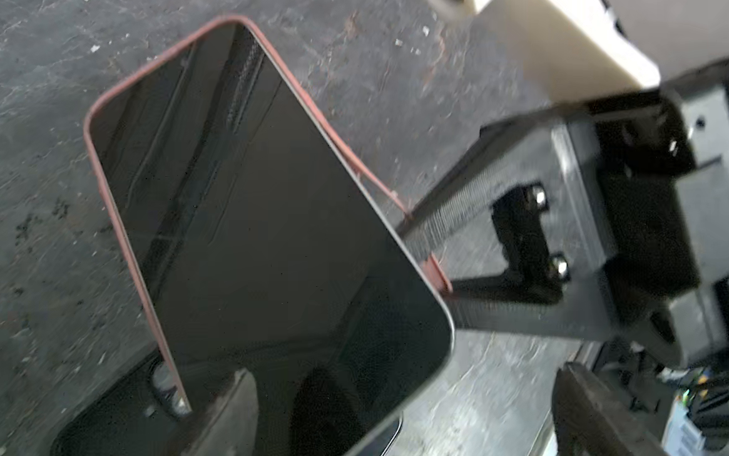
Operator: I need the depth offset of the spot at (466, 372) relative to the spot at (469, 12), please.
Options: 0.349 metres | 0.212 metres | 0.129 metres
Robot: 0.212 metres
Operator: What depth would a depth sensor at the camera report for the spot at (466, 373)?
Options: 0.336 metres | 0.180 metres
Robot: 0.336 metres
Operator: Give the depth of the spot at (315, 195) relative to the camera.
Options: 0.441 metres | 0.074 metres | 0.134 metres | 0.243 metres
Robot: 0.134 metres
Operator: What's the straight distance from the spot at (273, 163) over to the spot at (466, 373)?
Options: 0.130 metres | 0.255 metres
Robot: 0.255 metres
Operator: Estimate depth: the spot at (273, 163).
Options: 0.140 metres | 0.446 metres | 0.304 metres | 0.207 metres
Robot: 0.140 metres
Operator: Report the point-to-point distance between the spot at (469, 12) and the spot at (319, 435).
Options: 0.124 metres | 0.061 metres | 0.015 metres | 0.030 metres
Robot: 0.124 metres
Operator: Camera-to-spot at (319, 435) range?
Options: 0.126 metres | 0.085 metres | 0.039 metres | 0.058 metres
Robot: 0.126 metres
